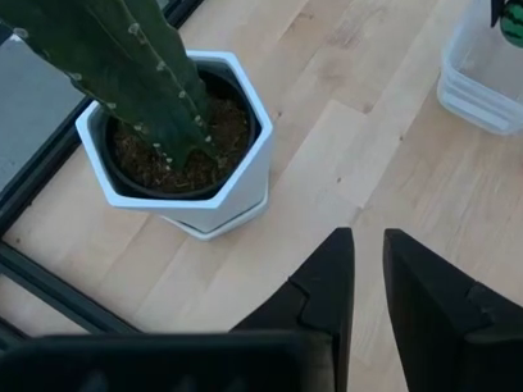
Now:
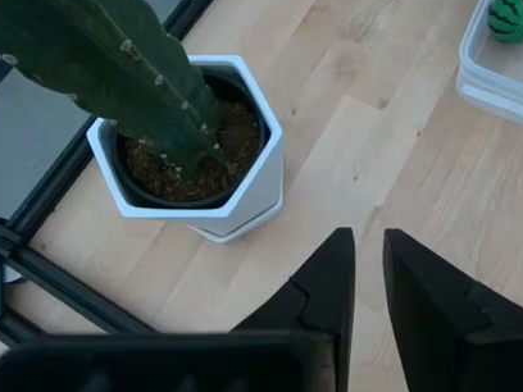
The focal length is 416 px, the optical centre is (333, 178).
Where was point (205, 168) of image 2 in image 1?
[195, 161]
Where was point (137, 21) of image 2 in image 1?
[140, 9]
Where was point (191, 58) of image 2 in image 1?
[187, 51]
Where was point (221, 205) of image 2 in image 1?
[210, 197]
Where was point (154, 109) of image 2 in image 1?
[151, 96]
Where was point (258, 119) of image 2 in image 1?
[248, 116]
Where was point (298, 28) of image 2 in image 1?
[286, 33]
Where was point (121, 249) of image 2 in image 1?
[100, 244]
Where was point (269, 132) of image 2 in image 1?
[260, 127]
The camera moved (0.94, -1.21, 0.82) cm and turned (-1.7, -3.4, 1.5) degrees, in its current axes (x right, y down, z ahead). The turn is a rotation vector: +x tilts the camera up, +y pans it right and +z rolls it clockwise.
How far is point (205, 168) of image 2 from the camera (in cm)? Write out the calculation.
In image 1: (195, 161)
Lens distortion: small
Without the rotation = (195, 161) rotated by (1.7, 3.4, -1.5) degrees = (221, 152)
Disparity in x = 221 - 205 = 16 px
Pixels from centre = 221 - 333 = -112 px
Depth = (focal length * move right - pixels from centre * move ahead) / disparity = (416 * 0.94 - (-112) * 0.82) / 16 = (391.04 - (-91.84)) / 16 = 482.88 / 16 = 30.2 cm
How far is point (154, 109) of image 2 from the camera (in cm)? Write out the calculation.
In image 1: (151, 96)
Lens distortion: small
Without the rotation = (151, 96) rotated by (1.7, 3.4, -1.5) degrees = (177, 90)
Disparity in x = 177 - 154 = 23 px
Pixels from centre = 177 - 333 = -156 px
Depth = (focal length * move right - pixels from centre * move ahead) / disparity = (416 * 0.94 - (-156) * 0.82) / 23 = (391.04 - (-127.92)) / 23 = 518.96 / 23 = 22.6 cm
